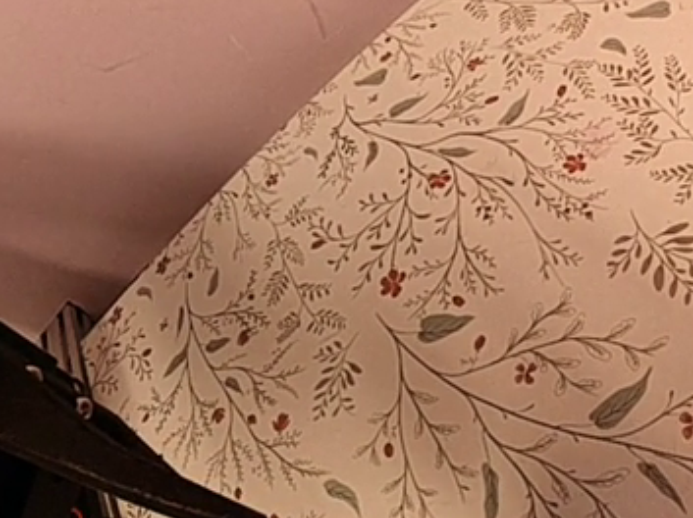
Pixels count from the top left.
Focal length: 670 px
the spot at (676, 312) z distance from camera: 261mm
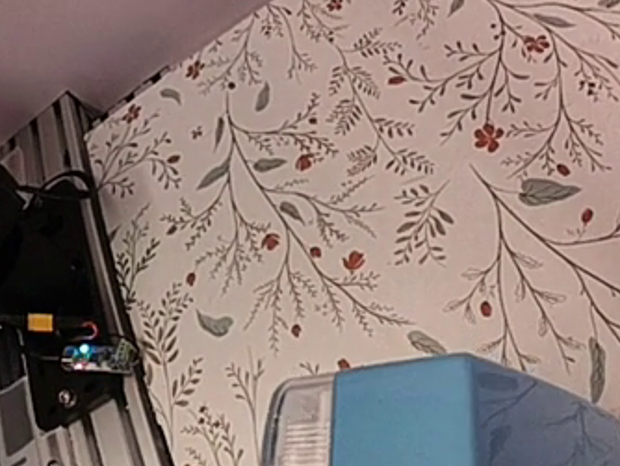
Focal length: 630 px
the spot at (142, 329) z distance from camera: 388mm
